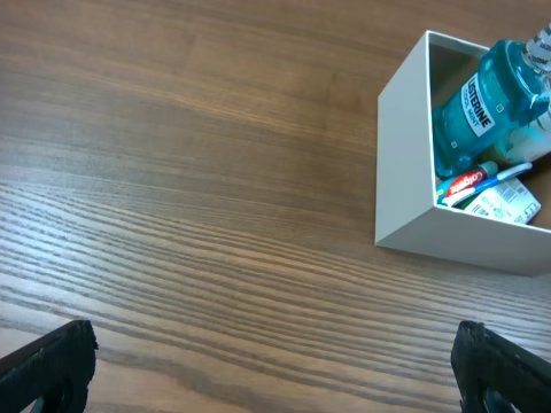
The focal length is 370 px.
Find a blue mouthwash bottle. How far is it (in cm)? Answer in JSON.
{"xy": [498, 102], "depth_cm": 31.2}
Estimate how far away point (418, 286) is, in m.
0.358
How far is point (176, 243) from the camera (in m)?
0.327
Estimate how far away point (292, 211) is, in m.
0.361
